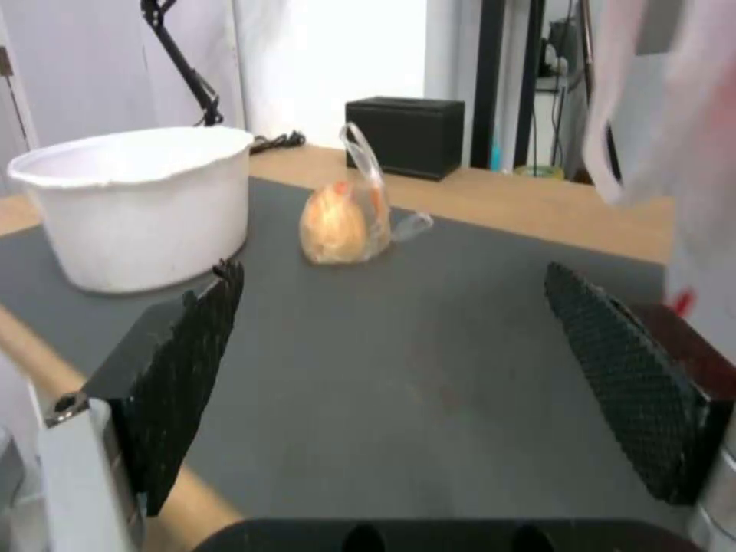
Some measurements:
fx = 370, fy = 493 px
Depth to the spot at column 77, row 76, please.
1: 70.1 in
2: 40.7 in
3: 120.7 in
Answer: 2
Depth to the spot at column 391, row 179, please.
1: 45.5 in
2: 26.8 in
Answer: 2
Depth to the spot at column 80, row 298, please.
1: 9.8 in
2: 14.9 in
Answer: 2
Depth to the spot at column 485, row 162, please.
1: 34.9 in
2: 61.5 in
Answer: 1
Depth to the spot at column 149, row 55, please.
1: 45.1 in
2: 79.3 in
Answer: 1
Depth to the spot at column 251, row 36, please.
1: 37.8 in
2: 23.5 in
Answer: 1
Camera-to-spot at column 78, row 249 range?
1: 13.5 in
2: 9.3 in
Answer: 1
